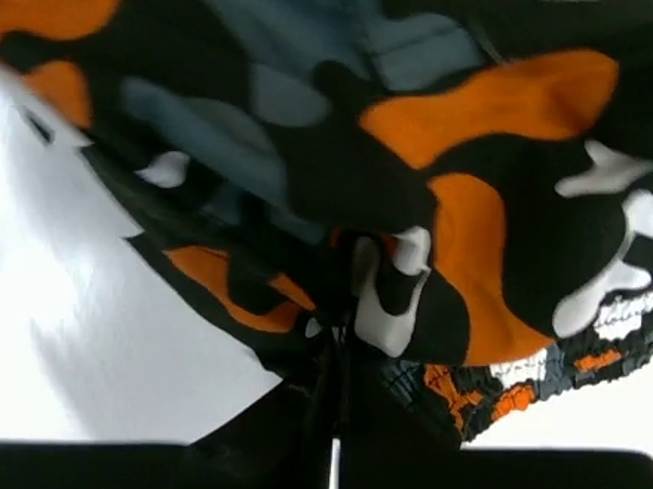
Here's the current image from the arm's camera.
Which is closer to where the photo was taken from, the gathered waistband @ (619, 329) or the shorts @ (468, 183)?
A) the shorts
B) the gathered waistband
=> A
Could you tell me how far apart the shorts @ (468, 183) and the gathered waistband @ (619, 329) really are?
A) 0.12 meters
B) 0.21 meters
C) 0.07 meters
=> C
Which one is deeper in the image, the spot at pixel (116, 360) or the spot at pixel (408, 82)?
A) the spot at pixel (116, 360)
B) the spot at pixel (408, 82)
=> A
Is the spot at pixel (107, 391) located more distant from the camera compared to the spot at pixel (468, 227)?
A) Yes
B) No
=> A
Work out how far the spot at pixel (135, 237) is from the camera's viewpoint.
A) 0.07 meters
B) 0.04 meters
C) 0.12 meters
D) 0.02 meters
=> C
